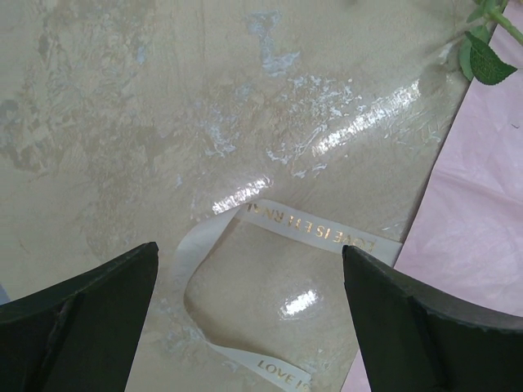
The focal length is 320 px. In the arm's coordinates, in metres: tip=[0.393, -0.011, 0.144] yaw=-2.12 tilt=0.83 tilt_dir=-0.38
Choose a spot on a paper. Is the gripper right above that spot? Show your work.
Paper: at (463, 244)
Going straight down, the gripper lands at: (282, 222)
Error right in the image ≈ 0.148 m
Error up in the image ≈ -0.015 m
Image right, in the arm's axes = (cos(yaw), sin(yaw)) = (cos(-2.12), sin(-2.12)) = (-0.522, -0.853)
Image up, in the arm's axes = (-sin(yaw), cos(yaw)) = (0.853, -0.522)
Move = error right × image right + error up × image up = 0.148 × (-0.522, -0.853) + (-0.015) × (0.853, -0.522) = (-0.090, -0.118) m
Goal = tip + move = (0.393, -0.011) + (-0.090, -0.118) = (0.303, -0.129) m
Distance to move = √((-0.090)² + (-0.118)²) = 0.148 m
Lined up (within 0.02 m)? 0.148 ≥ 0.02, so no
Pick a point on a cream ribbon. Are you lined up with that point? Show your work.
Cream ribbon: at (300, 226)
Going straight down, the gripper lands at: (282, 222)
Error right in the image ≈ 0.015 m
Error up in the image ≈ -0.002 m
Image right, in the arm's axes = (cos(yaw), sin(yaw)) = (cos(-2.12), sin(-2.12)) = (-0.522, -0.853)
Image up, in the arm's axes = (-sin(yaw), cos(yaw)) = (0.853, -0.522)
Move = error right × image right + error up × image up = 0.015 × (-0.522, -0.853) + (-0.002) × (0.853, -0.522) = (-0.010, -0.012) m
Goal = tip + move = (0.393, -0.011) + (-0.010, -0.012) = (0.383, -0.023) m
Distance to move = √((-0.010)² + (-0.012)²) = 0.016 m
Lined up (within 0.02 m)? 0.016 < 0.02, so yes
